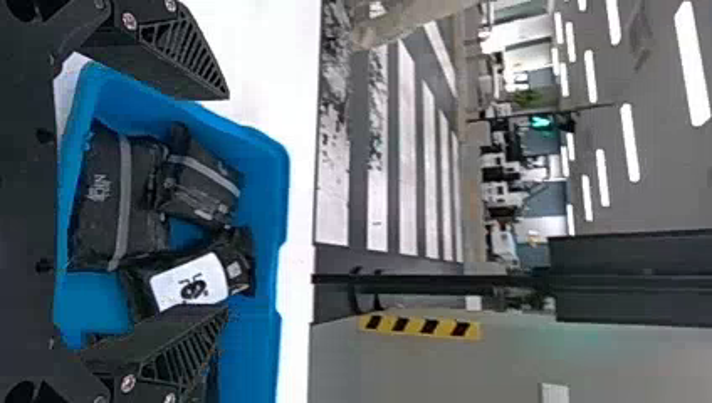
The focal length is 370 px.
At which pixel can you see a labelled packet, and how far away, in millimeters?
(188, 281), 353 millimeters

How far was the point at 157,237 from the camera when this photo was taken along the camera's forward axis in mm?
327

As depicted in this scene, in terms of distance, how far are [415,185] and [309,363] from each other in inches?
98.33

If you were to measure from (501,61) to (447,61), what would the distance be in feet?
4.06

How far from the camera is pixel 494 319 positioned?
227.0 centimetres

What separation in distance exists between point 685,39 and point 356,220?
3.60 metres

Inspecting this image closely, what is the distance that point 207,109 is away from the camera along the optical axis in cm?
35.4

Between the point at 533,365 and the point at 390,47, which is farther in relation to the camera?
the point at 390,47

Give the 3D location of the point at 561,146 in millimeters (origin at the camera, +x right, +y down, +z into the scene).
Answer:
(3556, -942, 6422)

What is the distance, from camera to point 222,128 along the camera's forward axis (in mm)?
373

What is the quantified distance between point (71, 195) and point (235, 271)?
0.18m

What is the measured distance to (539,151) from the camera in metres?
6.59

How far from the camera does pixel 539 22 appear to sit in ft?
21.29

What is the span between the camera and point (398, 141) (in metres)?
3.62

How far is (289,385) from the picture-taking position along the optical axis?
545mm

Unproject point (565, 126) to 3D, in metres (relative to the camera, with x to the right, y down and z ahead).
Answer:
(3.595, -1.292, 6.381)

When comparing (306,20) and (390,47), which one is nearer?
(306,20)

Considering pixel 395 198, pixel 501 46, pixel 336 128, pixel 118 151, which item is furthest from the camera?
pixel 501 46
